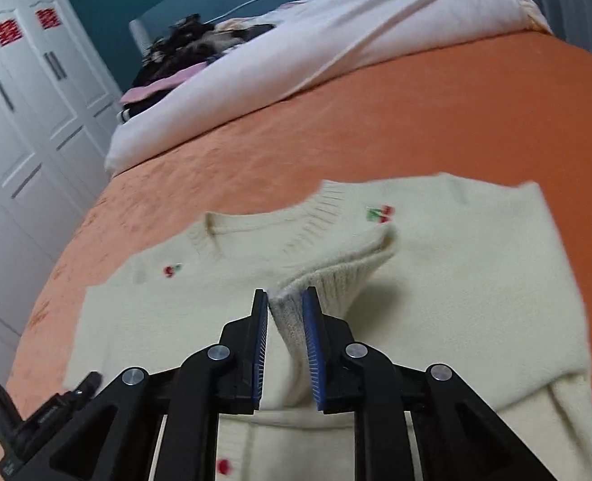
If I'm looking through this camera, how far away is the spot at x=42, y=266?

33.7 in

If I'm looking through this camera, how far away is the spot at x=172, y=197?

17.7 in

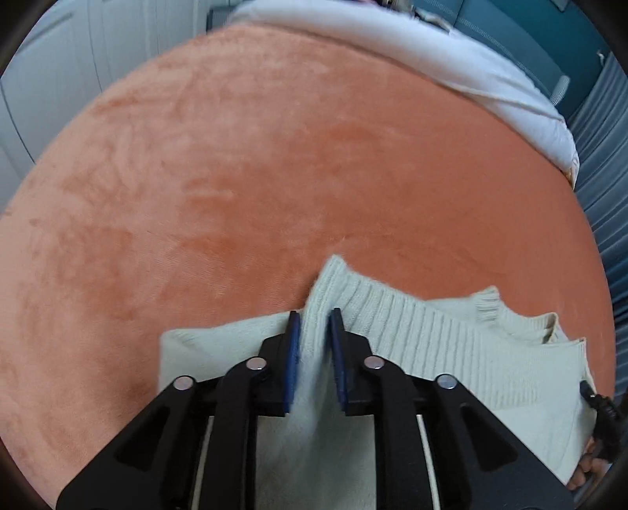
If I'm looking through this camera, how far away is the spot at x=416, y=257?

6.8 in

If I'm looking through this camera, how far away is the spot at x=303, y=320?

4.7 in

